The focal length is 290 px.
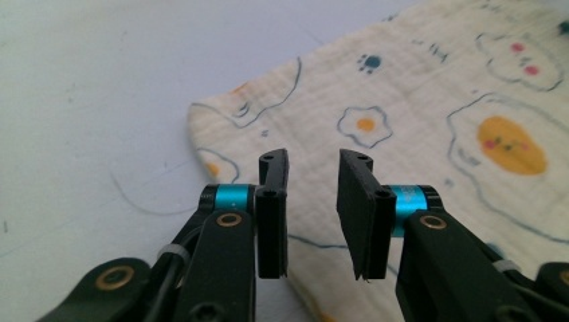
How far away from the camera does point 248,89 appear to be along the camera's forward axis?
0.169 m

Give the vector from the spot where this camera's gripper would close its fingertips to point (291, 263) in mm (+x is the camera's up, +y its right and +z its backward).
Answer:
(-34, -7, -3)

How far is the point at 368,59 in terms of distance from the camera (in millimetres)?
189

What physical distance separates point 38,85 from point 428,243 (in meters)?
0.207

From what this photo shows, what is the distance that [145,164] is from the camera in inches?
5.45

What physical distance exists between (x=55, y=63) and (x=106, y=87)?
0.135 feet

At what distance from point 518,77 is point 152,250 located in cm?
23.6

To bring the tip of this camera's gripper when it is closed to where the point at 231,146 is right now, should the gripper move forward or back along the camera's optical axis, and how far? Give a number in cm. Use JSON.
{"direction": "forward", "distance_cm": 3.3}

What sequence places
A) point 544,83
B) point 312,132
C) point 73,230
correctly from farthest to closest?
point 544,83, point 312,132, point 73,230

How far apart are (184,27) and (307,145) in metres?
0.126

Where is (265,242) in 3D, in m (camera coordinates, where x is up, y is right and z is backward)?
(-0.021, -0.005, -0.076)

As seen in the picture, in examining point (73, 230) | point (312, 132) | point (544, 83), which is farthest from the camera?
point (544, 83)

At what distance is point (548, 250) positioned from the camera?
0.126 metres

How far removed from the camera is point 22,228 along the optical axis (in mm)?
119

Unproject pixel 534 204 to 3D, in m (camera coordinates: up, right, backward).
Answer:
(-0.021, 0.119, -0.138)

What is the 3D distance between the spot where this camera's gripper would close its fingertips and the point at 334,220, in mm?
27

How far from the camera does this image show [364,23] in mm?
212

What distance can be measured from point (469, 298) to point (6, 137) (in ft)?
0.646

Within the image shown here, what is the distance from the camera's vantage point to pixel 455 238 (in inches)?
2.52

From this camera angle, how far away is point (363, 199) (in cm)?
7.8

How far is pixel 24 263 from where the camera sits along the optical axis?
112mm

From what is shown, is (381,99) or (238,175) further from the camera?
(381,99)

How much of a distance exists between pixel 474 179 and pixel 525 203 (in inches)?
0.96

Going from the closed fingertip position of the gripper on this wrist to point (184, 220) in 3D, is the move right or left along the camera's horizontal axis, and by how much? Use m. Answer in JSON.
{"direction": "left", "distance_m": 0.052}

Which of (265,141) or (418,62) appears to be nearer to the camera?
(265,141)

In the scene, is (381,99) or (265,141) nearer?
(265,141)

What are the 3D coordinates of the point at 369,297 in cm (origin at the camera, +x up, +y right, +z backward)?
(-4.4, 2.8, -9.5)
